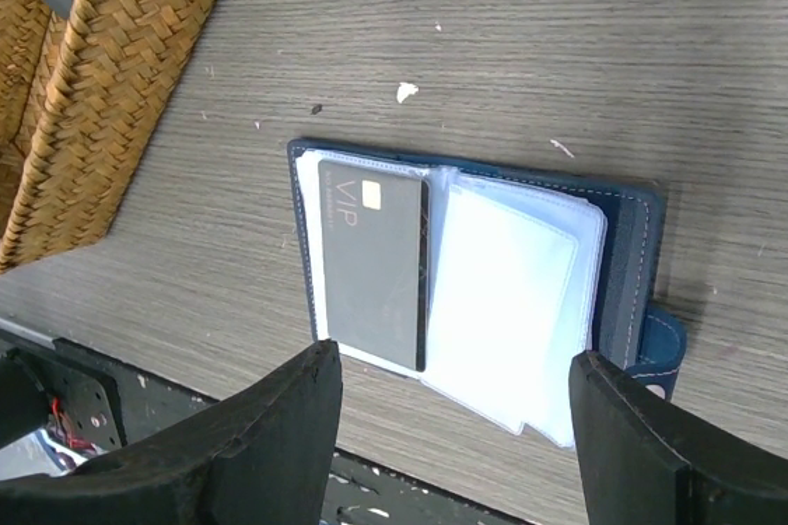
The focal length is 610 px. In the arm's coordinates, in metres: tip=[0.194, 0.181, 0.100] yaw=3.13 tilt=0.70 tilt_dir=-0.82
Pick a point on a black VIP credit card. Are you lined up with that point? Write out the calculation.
Black VIP credit card: pixel (370, 200)
Going straight down, the gripper lands at: (560, 269)
Gap right in the picture ≈ -0.083 m
Gap up in the picture ≈ 0.011 m
Picture right, in the arm's axes = (cos(yaw), sin(yaw)) = (cos(3.13), sin(3.13)) = (-1.000, 0.012)
Picture up, in the arm's axes = (-sin(yaw), cos(yaw)) = (-0.012, -1.000)
Move = gap right × picture right + gap up × picture up = -0.083 × (-1.000, 0.012) + 0.011 × (-0.012, -1.000) = (0.083, -0.012) m
Goal = tip + move = (0.194, 0.181) + (0.083, -0.012) = (0.277, 0.169) m
Length of the move = √(0.083² + (-0.012)²) = 0.084 m
Lined up (within 0.02 m)? 0.084 ≥ 0.02, so no
